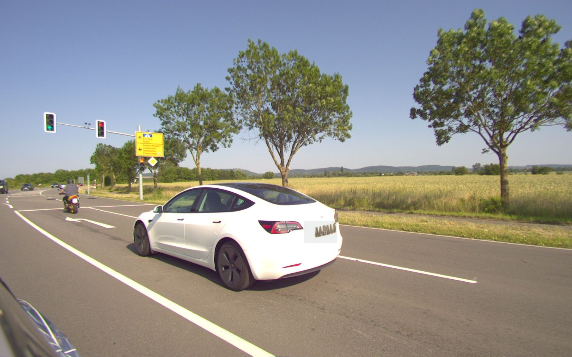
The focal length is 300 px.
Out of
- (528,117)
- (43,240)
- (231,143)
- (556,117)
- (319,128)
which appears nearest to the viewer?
(43,240)

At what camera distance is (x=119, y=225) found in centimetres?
1041

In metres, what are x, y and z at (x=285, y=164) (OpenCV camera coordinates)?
(0.37, -1.11, 25.19)

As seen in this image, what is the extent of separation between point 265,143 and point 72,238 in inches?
700

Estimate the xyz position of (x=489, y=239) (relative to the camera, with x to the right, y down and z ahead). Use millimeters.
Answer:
(5266, 1536, 7537)

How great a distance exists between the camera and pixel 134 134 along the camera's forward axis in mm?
24392

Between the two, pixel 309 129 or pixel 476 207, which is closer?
pixel 476 207

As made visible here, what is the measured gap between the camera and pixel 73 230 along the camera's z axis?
30.8ft

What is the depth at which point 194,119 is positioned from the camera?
30.5m

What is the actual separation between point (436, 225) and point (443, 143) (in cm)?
1043

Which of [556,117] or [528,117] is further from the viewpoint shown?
[556,117]

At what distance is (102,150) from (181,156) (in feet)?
96.9

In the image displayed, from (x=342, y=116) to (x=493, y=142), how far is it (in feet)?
43.9

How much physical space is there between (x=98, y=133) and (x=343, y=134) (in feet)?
63.2

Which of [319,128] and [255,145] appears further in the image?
[255,145]

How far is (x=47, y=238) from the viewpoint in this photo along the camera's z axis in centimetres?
792

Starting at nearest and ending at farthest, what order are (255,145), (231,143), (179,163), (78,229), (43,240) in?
1. (43,240)
2. (78,229)
3. (255,145)
4. (231,143)
5. (179,163)

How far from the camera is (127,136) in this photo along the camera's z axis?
2452 cm

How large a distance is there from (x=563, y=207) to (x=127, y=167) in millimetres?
55832

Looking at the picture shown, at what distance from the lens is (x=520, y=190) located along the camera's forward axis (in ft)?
61.0

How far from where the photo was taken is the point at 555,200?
16065mm

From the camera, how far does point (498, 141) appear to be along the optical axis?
48.4 ft

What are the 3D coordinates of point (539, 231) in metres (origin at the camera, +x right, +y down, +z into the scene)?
(8.10, 1.64, 9.35)
